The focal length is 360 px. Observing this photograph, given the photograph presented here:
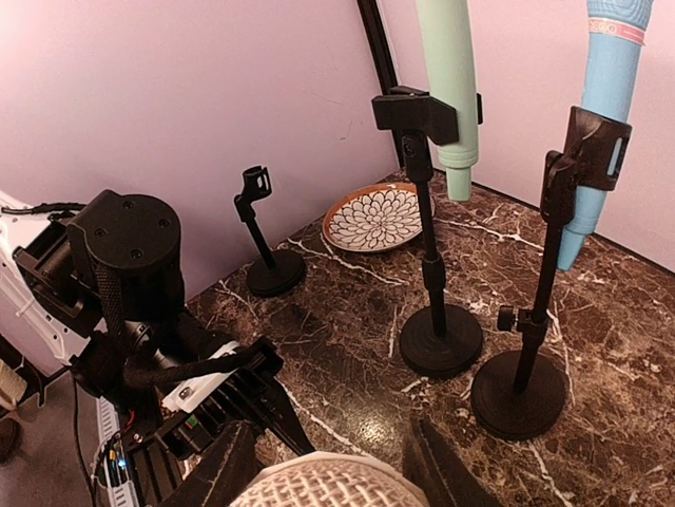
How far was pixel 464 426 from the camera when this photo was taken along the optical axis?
34.9 cm

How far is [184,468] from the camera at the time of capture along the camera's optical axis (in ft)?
1.289

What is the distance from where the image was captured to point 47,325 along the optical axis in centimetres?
35.9

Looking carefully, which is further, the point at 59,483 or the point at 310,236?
the point at 310,236

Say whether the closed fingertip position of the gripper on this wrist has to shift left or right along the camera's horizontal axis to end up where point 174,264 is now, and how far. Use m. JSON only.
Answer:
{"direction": "left", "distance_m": 0.088}

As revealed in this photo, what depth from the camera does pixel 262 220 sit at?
2.443 ft

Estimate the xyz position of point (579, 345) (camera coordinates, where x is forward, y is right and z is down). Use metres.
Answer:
(0.365, 0.314, 0.114)

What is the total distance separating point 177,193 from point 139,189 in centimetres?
7.3

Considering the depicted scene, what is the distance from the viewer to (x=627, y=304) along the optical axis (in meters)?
0.375

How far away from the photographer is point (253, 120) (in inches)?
25.59

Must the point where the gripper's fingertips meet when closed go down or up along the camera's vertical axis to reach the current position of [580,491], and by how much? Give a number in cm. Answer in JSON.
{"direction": "down", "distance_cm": 18.4}

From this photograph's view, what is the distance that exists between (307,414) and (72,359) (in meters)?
0.323

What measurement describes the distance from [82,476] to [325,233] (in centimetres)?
59.2

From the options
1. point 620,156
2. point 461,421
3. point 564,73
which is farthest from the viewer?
point 564,73

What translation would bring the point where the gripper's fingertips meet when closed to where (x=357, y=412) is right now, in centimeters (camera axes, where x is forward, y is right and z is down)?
(31.1, 3.5, 13.7)

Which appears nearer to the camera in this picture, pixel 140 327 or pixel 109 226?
pixel 109 226

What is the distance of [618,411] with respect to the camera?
286mm

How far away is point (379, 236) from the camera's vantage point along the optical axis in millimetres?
636

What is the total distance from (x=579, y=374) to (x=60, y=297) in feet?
1.705

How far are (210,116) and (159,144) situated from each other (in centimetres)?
10.4

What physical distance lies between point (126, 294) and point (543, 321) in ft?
0.992

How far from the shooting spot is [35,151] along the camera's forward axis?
0.450m

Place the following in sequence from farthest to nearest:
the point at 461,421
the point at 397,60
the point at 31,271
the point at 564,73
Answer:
the point at 397,60, the point at 564,73, the point at 461,421, the point at 31,271

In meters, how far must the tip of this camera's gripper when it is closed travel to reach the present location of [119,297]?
0.142

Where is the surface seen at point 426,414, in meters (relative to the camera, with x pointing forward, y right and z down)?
(0.376, 0.113, 0.183)

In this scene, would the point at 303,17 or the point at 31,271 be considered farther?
the point at 303,17

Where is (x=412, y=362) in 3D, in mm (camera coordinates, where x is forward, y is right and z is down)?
(420, 104, 132)
